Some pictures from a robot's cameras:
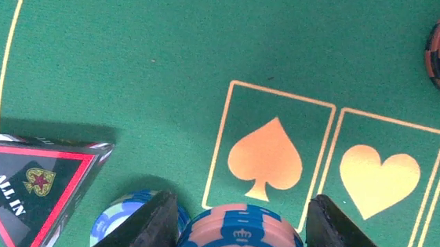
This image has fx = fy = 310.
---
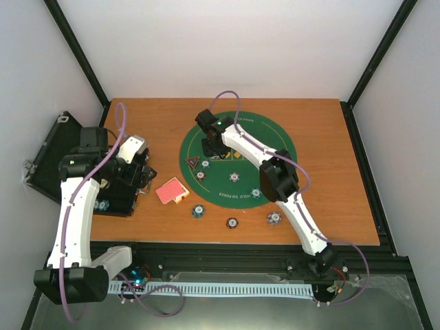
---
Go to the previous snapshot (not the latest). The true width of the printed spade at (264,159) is 0.026m.
